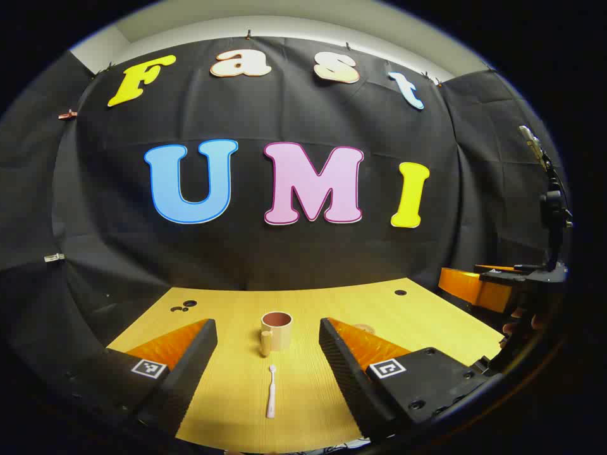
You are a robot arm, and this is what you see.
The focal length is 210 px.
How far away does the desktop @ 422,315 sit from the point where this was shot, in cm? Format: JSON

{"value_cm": 56.6}

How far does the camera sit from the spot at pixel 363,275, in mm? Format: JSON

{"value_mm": 785}

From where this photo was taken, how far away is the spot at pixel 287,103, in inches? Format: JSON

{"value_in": 22.4}

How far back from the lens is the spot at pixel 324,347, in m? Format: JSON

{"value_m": 0.128}

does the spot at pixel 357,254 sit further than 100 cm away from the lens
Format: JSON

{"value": false}

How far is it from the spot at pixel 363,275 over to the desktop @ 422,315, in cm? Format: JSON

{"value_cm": 31.3}

